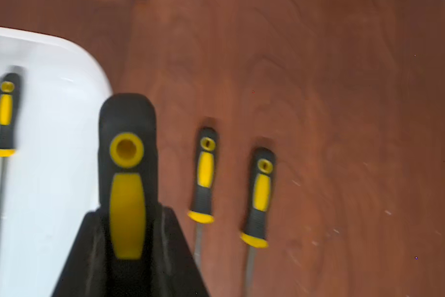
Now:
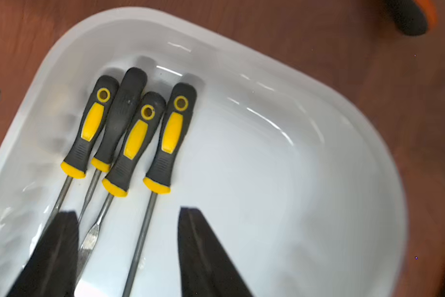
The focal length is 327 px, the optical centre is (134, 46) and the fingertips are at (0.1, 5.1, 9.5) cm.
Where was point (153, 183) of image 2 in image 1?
[0, 150]
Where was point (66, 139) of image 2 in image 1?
out of view
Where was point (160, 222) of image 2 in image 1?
[13, 178]
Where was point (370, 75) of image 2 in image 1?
[134, 31]
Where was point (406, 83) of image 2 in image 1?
[154, 29]
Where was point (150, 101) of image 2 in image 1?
out of view
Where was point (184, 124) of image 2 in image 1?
[14, 101]
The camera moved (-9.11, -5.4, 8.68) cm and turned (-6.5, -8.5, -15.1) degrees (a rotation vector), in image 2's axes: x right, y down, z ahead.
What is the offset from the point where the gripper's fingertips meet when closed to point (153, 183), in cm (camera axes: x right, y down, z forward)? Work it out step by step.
Match in image 1: (0, 150)
Lens distortion: small
With the camera's turn undone = (0, 150) rotated by (6.5, 8.5, 15.1) degrees = (40, 77)
Parallax in x = 40 - 153 = -113 px
Pixels from centre = 40 - 134 = -94 px
Depth = (focal length * move right - pixels from centre * move ahead) / parallax = (327 * (-9.11) - (-94) * 8.68) / (-113) = (-2978.97 - (-815.92)) / (-113) = -2163.05 / (-113) = 19.1 cm
Right of the camera ~ 1.2 cm
Down from the camera ~ 7.5 cm
Offset = (right, down, depth) - fingertips = (1.2, 7.5, 19.1) - (0.1, 5.1, 9.5) = (1.1, 2.4, 9.6) cm
Between the fingers? no
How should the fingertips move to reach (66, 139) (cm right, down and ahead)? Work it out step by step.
Match in image 1: out of view, so can't triangulate
Depth ~ 20.7 cm
Right of the camera ~ -4.3 cm
Down from the camera ~ 5.5 cm
Offset = (right, down, depth) - fingertips = (-4.3, 5.5, 20.7) - (0.1, 5.1, 9.5) = (-4.4, 0.4, 11.2) cm
Between the fingers? no
